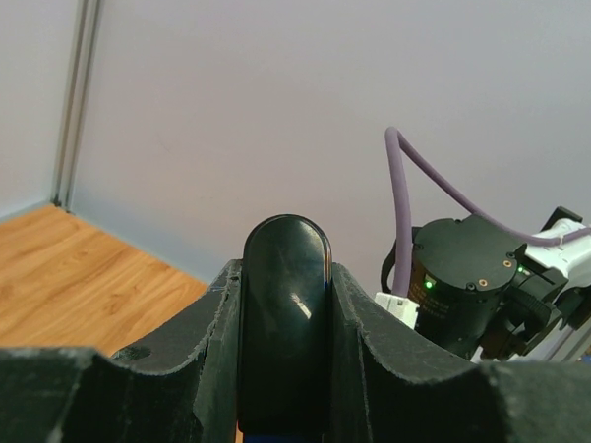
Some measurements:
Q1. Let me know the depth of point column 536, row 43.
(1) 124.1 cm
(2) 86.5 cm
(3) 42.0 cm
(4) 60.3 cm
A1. 4

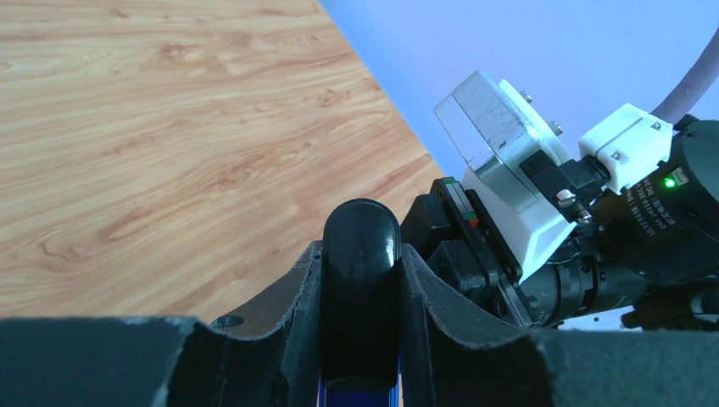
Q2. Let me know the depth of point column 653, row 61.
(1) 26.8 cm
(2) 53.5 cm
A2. 2

